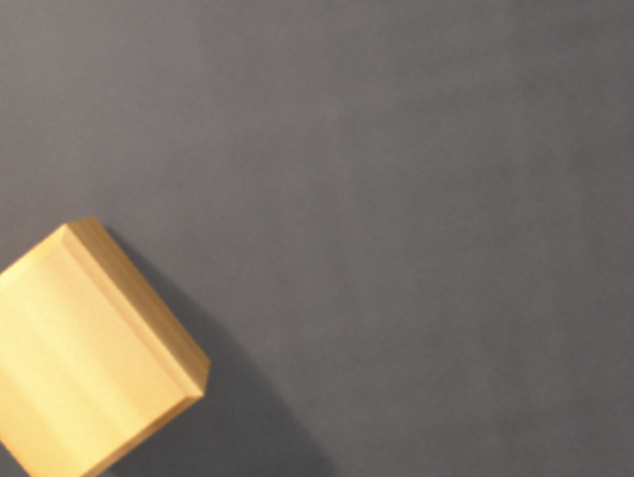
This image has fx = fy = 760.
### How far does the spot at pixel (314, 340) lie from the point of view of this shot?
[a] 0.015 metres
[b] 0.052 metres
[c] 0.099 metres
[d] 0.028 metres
c

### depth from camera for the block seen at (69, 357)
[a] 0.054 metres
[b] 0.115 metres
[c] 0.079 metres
c

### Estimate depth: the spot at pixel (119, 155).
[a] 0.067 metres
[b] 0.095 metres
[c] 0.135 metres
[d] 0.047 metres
b

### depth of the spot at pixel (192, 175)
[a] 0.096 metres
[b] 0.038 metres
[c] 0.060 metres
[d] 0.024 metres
a

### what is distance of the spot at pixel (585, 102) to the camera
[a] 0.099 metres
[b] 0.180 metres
a

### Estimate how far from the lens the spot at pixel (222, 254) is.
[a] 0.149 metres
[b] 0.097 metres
b

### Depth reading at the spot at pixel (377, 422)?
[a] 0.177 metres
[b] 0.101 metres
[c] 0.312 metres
b

